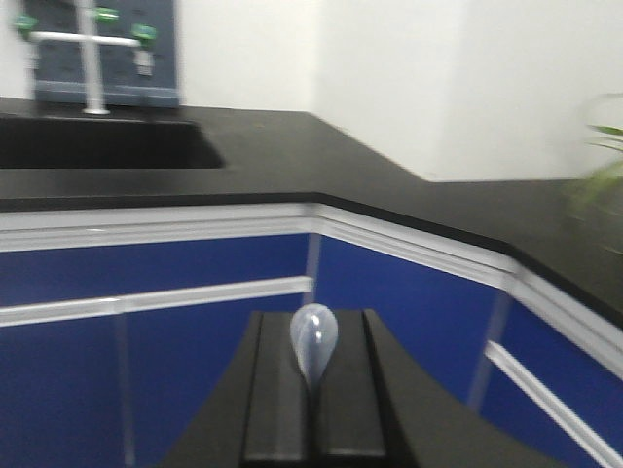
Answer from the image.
- Can you tell how far point (251, 335) is from the camera? Reply in plain English.
- Maybe 106 mm.
- For this image, determine the depth of point (274, 160). Reply in plain English.
- Close to 1066 mm.
- How distant is point (105, 25) from point (251, 335)? Reply in plain English.
- Looks like 1434 mm.
- What is the true 3D distance from point (442, 175) to point (507, 54)? Reply in plain English.
- About 289 mm.
